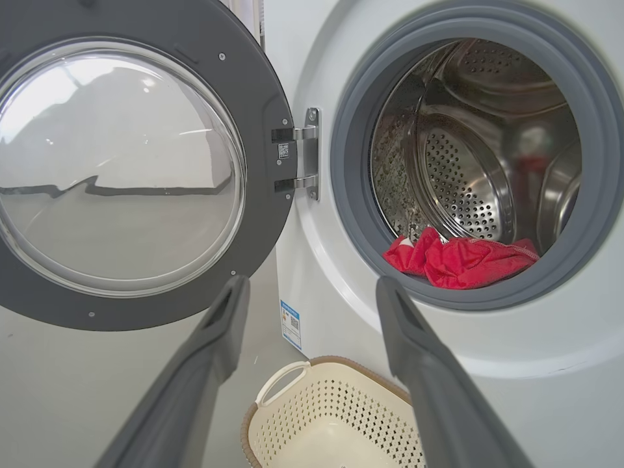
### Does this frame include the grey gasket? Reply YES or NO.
YES

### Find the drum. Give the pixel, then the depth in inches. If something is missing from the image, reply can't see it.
(x=465, y=188), 28.9 inches

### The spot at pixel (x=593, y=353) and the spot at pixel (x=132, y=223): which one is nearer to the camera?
the spot at pixel (x=593, y=353)

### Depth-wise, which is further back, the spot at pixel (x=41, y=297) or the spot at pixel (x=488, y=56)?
the spot at pixel (x=488, y=56)

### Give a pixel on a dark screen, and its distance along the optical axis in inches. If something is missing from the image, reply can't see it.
can't see it

